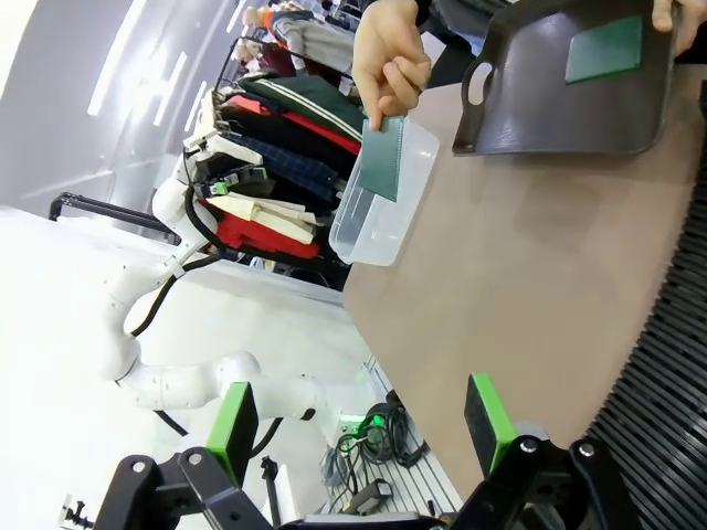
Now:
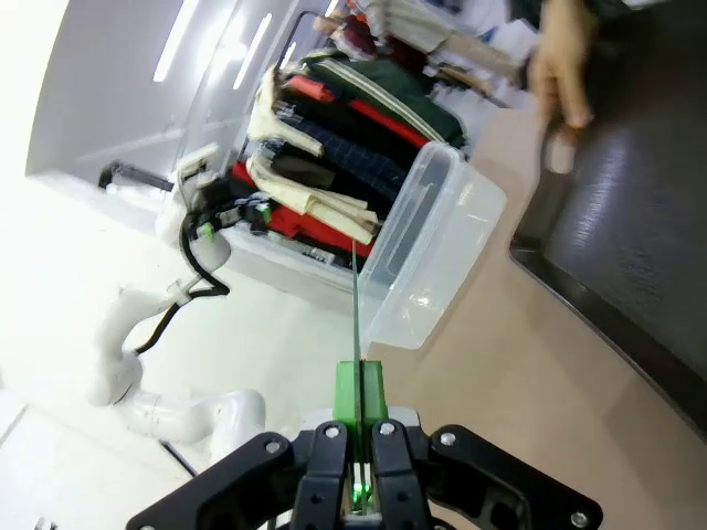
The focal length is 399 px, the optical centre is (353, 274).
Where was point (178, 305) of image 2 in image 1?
[175, 277]
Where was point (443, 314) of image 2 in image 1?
[407, 235]
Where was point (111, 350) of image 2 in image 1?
[117, 325]
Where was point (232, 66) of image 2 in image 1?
[155, 102]
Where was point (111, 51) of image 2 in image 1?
[52, 86]
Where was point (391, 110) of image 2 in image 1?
[323, 118]
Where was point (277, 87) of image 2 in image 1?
[217, 108]
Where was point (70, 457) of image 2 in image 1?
[43, 503]
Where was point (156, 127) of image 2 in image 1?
[89, 165]
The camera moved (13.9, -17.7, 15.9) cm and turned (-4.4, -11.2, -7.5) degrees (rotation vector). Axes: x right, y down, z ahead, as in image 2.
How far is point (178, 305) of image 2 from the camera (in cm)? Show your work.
In image 1: (175, 277)
Lens distortion: too large to triangulate
Estimated depth ≈ 83.5 cm
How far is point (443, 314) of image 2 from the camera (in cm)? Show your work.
In image 1: (407, 235)
Lens distortion: small
Without the rotation = (407, 235) rotated by (4.4, 11.2, 7.5) degrees = (498, 214)
Disparity in y = 214 - 314 = -100 px
Pixels from centre = 214 - 274 = -60 px
Depth = (focal length * move down - pixels from centre * move ahead) / disparity = (399 * (-17.7) - (-60) * 15.9) / (-100) = (-7062.3 - (-954)) / (-100) = -6108.3 / (-100) = 61.1 cm
